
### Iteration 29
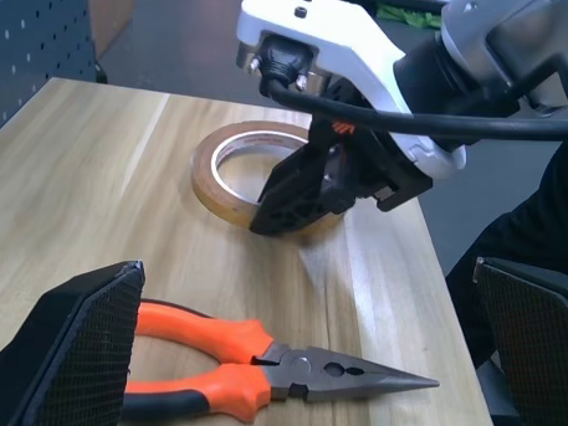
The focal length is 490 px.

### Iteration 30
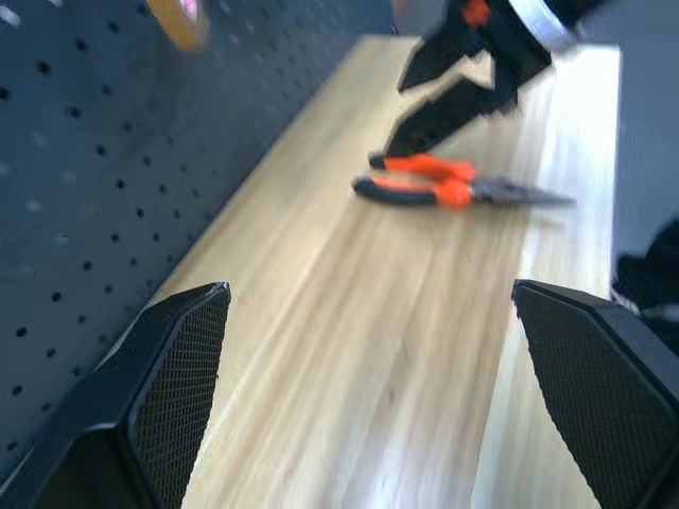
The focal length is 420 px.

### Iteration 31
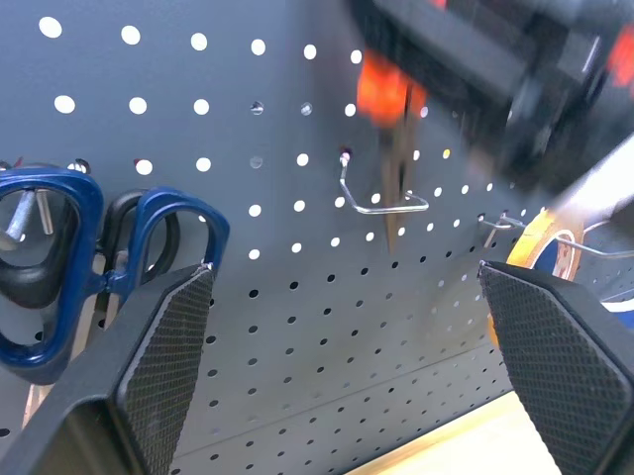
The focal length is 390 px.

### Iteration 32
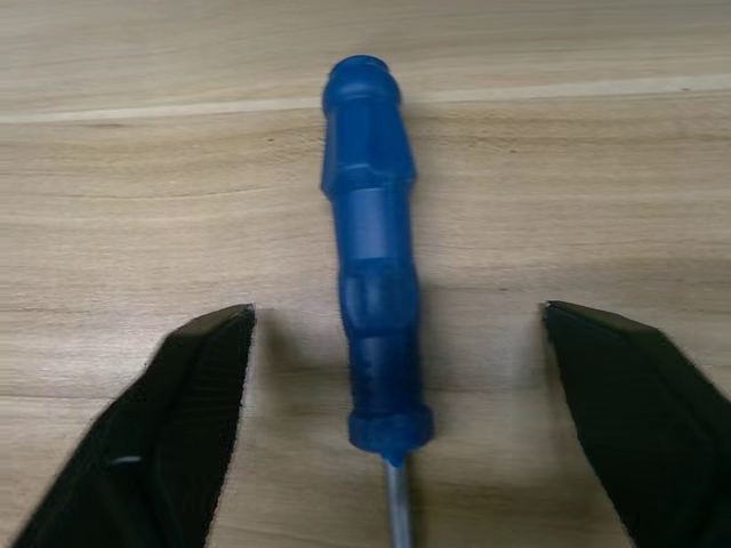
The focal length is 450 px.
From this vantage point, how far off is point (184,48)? It's roughly 13.4 cm from the lens.
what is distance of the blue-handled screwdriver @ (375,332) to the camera Around 9.6 cm.
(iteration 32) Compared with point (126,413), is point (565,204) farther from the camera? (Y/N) Y
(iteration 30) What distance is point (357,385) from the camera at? Roughly 23.7 cm.
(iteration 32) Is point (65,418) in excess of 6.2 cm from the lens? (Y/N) Y
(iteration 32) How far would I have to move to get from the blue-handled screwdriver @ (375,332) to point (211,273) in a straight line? Approximately 4.9 cm.
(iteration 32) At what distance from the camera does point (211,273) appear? The camera is 11.8 cm from point (211,273).
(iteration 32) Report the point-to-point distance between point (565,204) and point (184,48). Estimated: 11.8 cm.
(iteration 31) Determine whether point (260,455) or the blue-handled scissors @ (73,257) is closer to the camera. The blue-handled scissors @ (73,257).
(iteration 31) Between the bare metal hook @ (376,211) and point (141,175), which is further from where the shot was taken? I think the bare metal hook @ (376,211).
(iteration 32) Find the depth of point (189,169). 12.5 cm.
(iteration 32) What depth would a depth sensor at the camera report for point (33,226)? Estimated at 12.8 cm.
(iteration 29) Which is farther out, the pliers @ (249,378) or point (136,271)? The pliers @ (249,378).
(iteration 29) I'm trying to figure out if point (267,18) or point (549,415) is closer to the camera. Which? Point (549,415), by the look of it.
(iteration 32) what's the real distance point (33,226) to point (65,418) That's roughly 5.6 cm.
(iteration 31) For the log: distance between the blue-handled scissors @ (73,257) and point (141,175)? I get 4.1 cm.
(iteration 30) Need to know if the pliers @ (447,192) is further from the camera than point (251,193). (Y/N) N
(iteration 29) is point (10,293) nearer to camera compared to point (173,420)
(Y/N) N
